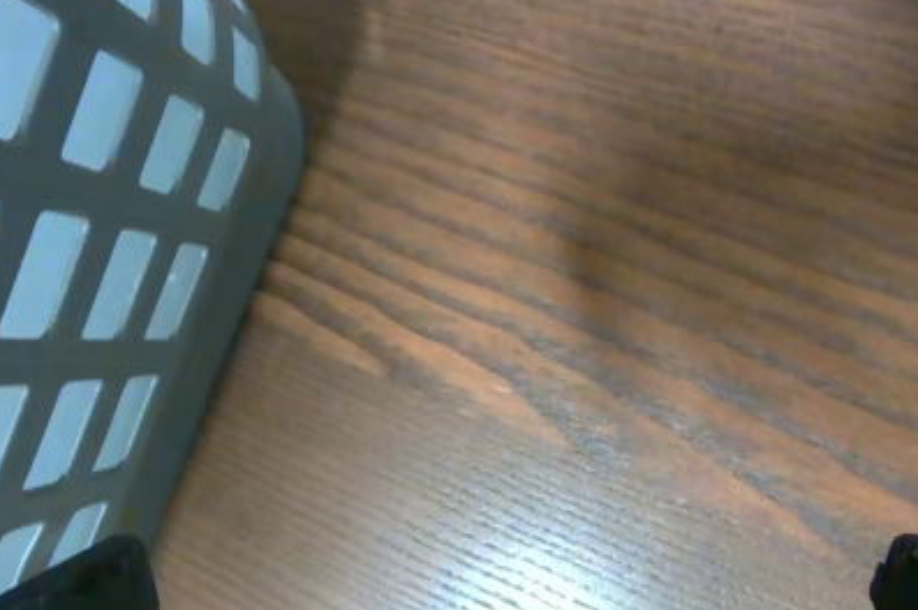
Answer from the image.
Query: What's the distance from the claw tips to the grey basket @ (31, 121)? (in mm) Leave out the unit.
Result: 111
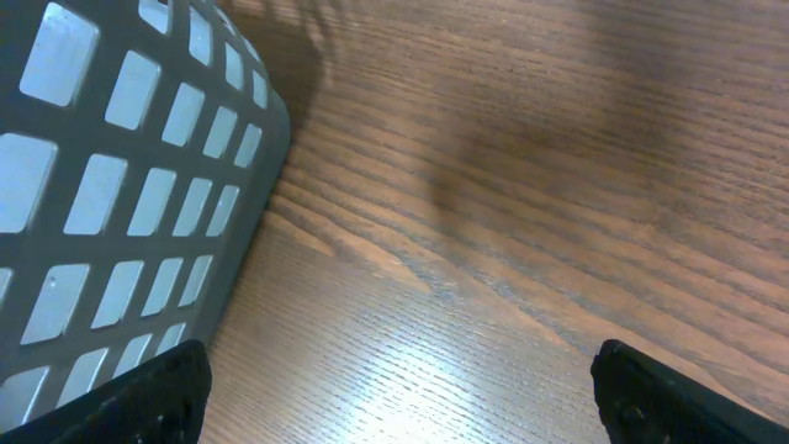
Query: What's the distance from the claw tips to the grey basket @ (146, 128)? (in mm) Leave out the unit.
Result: 104
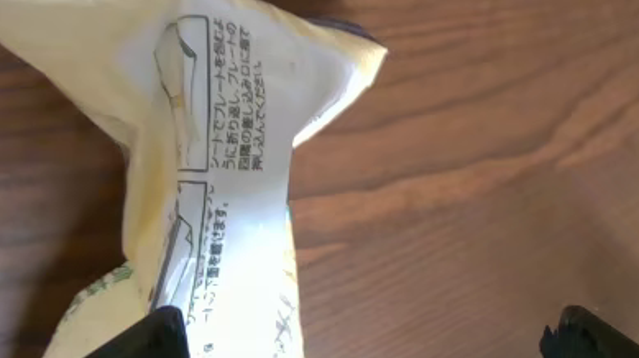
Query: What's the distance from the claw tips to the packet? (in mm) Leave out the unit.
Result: 65
